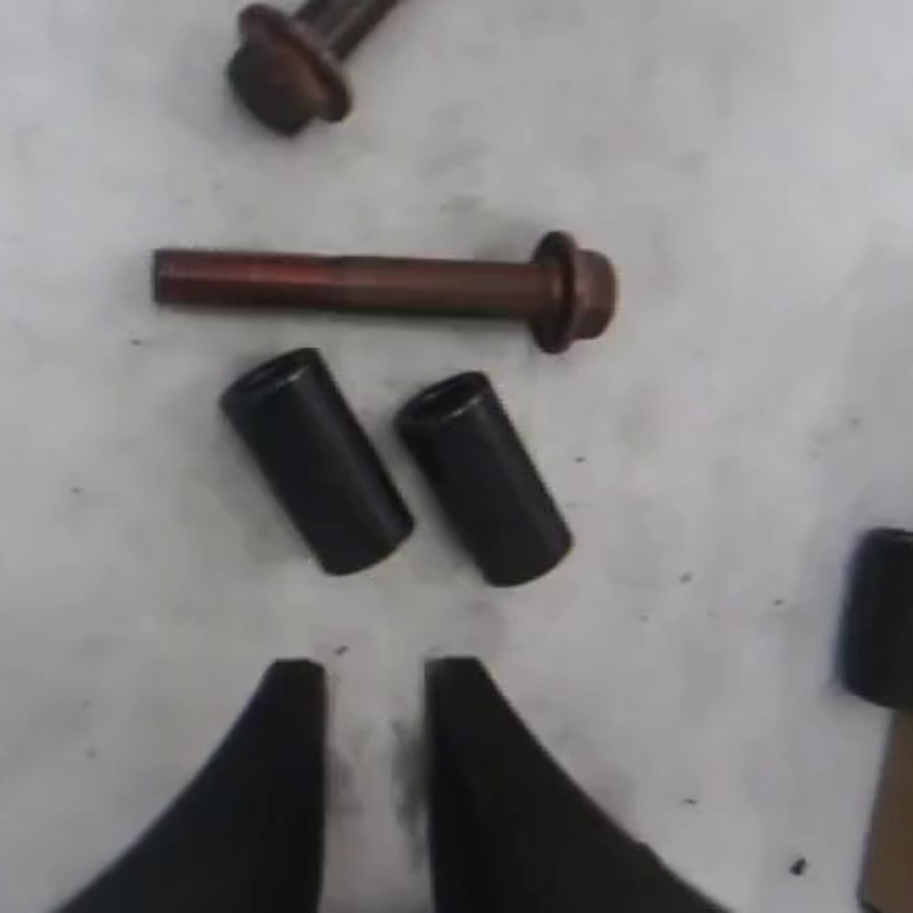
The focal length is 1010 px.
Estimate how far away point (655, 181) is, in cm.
18.1
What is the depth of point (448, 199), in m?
0.170
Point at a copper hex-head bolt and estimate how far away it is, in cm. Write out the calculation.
Location: (562, 290)
Edge pixels: (154, 292), (615, 292)
Apparent span = 615 - 154 = 461 px
Physical span ≈ 7.3 cm
Depth = focal length * physical span / apparent span = 1010 * 7.3 / 461 = 16.0 cm
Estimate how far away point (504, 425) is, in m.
0.164
